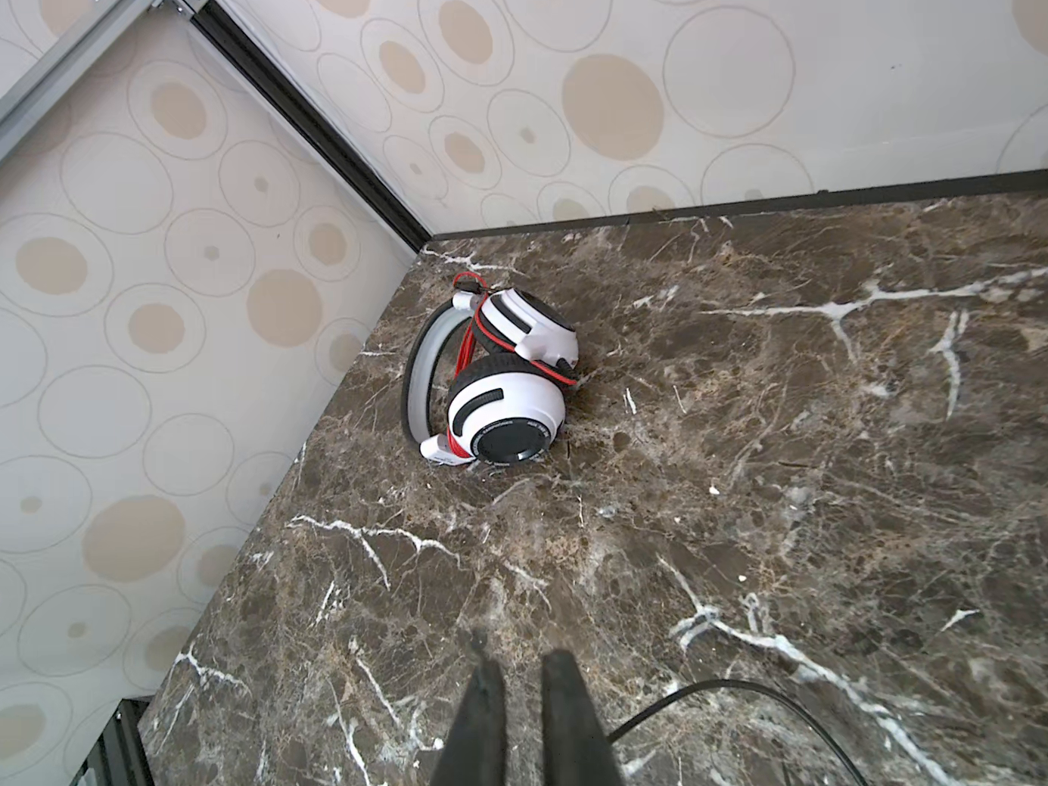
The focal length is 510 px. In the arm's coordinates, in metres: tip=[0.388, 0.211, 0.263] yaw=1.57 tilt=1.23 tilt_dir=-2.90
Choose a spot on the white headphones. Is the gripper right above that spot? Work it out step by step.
White headphones: pixel (501, 404)
Going straight down, the gripper lands at: (795, 776)
Error right in the picture ≈ -0.125 m
Error up in the picture ≈ 0.218 m
Picture right, in the arm's axes = (cos(yaw), sin(yaw)) = (cos(1.57), sin(1.57)) = (0.001, 1.000)
Picture up, in the arm's axes = (-sin(yaw), cos(yaw)) = (-1.000, 0.001)
Move = error right × picture right + error up × picture up = -0.125 × (0.001, 1.000) + 0.218 × (-1.000, 0.001) = (-0.218, -0.125) m
New position = tip + move = (0.388, 0.211) + (-0.218, -0.125) = (0.170, 0.086) m
Length of the move = √((-0.218)² + (-0.125)²) = 0.251 m
Lined up (within 0.02 m)? 0.251 ≥ 0.02, so no
